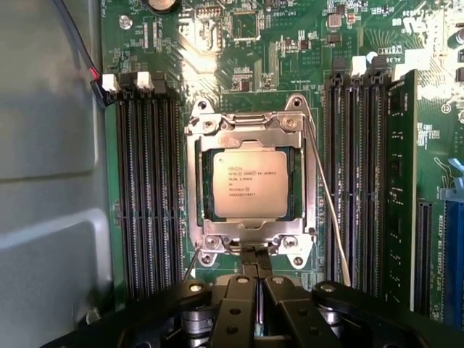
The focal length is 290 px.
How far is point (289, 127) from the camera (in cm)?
16.2
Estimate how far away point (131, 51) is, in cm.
17.5
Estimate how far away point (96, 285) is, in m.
0.18
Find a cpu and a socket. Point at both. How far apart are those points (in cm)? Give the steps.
Cpu: at (249, 185), depth: about 16.5 cm
Socket: at (251, 130), depth: about 16.5 cm
Offset in the image plane: about 3.1 cm
Depth offset = 16.5 - 16.5 = 0.0 cm
Total distance = sqrt(offset in the image plane^2 + depth offset^2) = sqrt(3.1^2 + 0.0^2) = 3.1 cm
